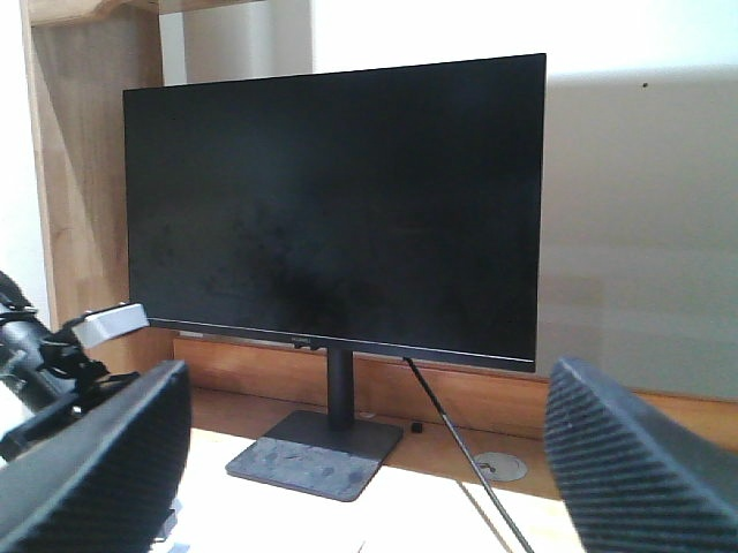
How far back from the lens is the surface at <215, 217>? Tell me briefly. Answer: From the lens, the surface at <215, 217> is about 28.5 inches away.
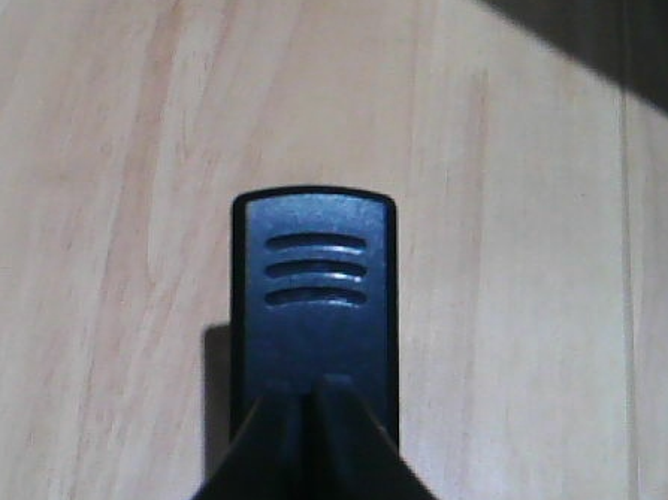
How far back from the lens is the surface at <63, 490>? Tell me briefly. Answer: From the lens, the surface at <63, 490> is about 7.8 inches away.
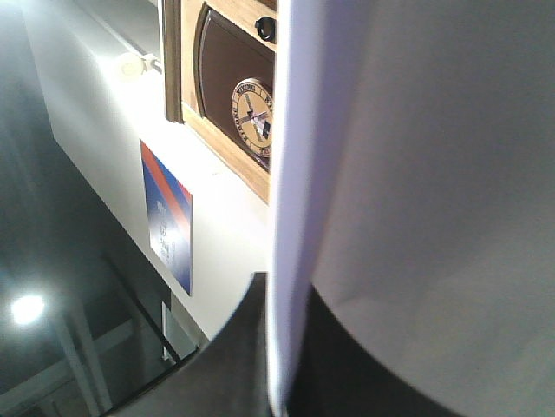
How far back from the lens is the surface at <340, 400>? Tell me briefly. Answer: From the lens, the surface at <340, 400> is about 2.4 inches away.
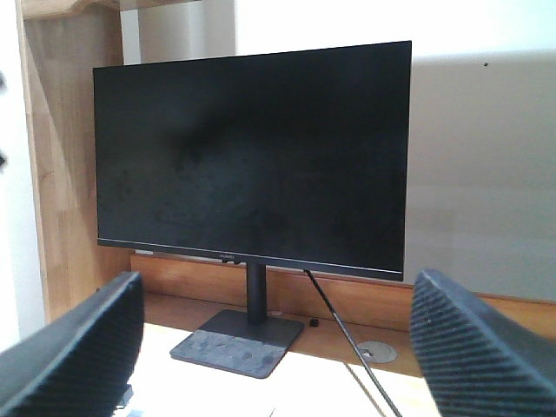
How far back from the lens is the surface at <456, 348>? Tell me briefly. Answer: From the lens, the surface at <456, 348> is about 3.8 inches away.
